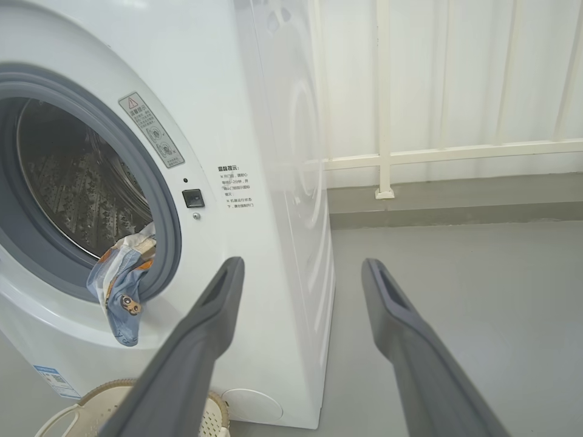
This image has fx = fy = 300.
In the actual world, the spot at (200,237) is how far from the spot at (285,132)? 15.7 centimeters
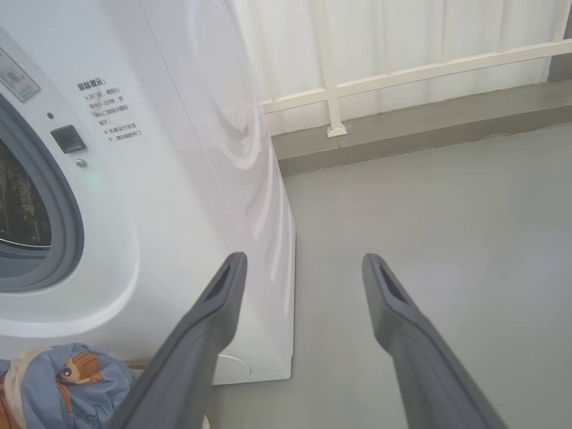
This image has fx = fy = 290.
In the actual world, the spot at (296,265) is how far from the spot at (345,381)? 26.7 centimeters
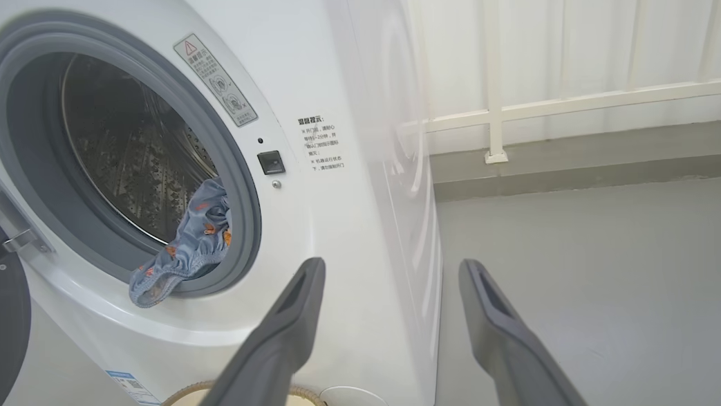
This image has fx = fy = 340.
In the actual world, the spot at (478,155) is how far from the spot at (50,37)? 95.7 centimeters
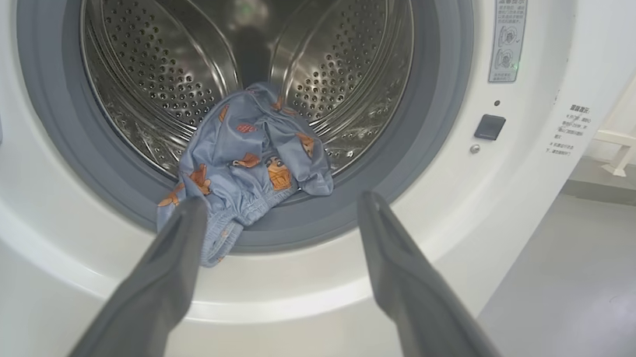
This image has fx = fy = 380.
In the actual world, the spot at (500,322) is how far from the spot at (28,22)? 86.3 centimeters
